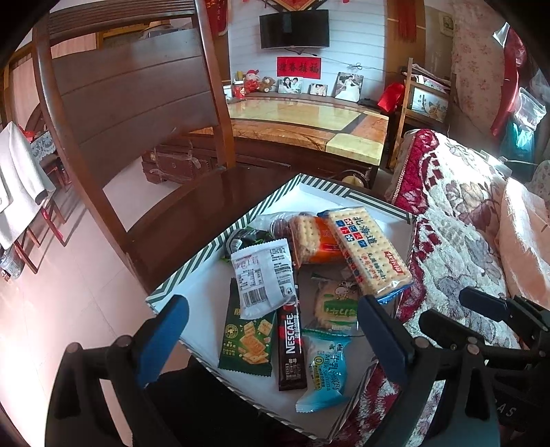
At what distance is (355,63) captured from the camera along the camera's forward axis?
128.3cm

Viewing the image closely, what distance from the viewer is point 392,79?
1.17 m

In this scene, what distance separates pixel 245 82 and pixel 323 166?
1977 mm

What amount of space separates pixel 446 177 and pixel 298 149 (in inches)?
17.85

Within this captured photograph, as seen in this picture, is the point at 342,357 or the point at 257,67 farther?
the point at 257,67

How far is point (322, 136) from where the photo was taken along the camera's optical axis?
0.60 metres

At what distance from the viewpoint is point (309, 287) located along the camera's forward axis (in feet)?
0.77

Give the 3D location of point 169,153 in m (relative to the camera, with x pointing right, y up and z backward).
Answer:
(-0.569, 0.462, -1.006)

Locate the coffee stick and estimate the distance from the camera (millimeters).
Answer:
[292, 347], 176 millimeters

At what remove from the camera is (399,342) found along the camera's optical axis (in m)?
0.06

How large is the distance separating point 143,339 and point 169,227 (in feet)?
0.99

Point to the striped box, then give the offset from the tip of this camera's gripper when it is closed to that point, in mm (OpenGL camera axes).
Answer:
(178, 275), offset (-106, -9, -92)

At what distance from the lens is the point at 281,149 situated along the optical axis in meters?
0.66

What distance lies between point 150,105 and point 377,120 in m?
1.02

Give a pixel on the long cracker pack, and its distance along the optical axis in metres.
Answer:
[367,252], 0.193 metres

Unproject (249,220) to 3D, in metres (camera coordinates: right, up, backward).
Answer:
(-0.033, 0.024, -0.298)

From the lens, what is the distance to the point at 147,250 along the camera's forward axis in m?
0.30

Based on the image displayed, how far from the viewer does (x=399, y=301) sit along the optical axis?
0.18 metres

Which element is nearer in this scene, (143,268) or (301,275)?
(301,275)

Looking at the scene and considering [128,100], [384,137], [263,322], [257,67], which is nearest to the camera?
[263,322]

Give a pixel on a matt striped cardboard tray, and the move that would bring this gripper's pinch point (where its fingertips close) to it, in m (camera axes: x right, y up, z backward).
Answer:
[192,261], offset (-0.093, 0.006, -0.103)
